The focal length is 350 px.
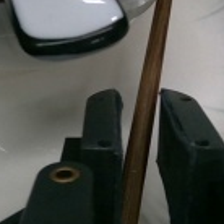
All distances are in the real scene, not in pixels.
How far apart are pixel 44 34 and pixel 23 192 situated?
0.280 ft

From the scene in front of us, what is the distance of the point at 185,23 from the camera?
0.157m

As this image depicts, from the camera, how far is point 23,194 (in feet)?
0.405

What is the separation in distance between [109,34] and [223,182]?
1.53 inches

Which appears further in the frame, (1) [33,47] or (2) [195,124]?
(2) [195,124]

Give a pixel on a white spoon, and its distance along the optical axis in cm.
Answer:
[59,5], 5.5 cm

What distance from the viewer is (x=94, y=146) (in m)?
0.076

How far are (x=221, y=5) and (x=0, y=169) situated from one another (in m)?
0.115

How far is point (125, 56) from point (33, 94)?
4.2 centimetres

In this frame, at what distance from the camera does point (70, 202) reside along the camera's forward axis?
6.3 centimetres

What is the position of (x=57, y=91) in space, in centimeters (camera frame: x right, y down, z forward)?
(-2.2, -0.8, 14.3)

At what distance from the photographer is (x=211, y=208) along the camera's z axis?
7.6 cm

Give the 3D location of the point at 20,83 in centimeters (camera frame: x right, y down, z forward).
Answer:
(-3.8, -1.2, 14.4)

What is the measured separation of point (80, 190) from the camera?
6.6 centimetres

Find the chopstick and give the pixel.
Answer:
(148, 78)

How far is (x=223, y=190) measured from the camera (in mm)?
71

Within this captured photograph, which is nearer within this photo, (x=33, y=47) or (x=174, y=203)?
(x=33, y=47)

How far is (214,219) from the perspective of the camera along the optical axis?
7.5 cm
